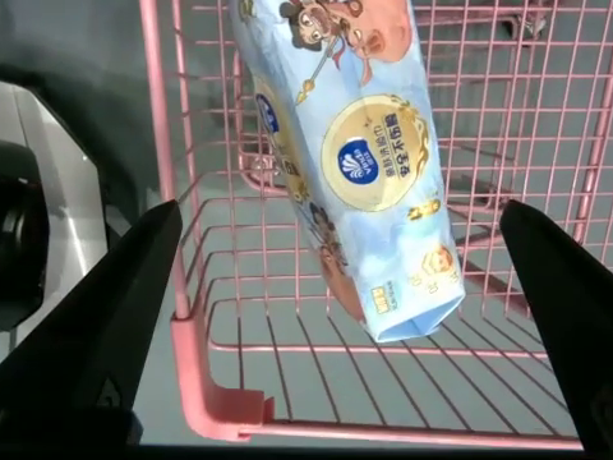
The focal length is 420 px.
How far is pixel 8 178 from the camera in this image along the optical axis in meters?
0.68

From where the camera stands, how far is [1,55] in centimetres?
79.5

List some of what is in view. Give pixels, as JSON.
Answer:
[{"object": "cart", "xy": [193, 318]}]

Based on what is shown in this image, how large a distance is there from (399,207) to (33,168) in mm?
666

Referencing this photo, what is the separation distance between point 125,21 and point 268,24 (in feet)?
2.40

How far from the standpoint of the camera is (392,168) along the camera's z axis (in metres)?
0.22

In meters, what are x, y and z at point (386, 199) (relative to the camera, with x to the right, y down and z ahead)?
(0.043, -0.016, 0.225)

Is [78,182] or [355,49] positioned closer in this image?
[355,49]

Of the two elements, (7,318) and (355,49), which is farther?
(7,318)

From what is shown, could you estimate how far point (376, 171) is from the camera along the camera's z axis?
221 mm

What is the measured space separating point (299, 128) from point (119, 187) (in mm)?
804

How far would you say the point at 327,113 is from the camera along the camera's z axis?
0.21 m

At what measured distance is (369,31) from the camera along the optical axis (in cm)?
20.5

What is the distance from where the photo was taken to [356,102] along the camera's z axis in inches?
8.35

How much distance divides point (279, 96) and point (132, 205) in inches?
31.53

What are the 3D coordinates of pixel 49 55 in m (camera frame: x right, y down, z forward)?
(-0.499, -0.338, 0.802)

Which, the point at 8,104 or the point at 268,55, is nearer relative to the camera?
the point at 268,55

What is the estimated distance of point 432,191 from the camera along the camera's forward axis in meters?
0.23
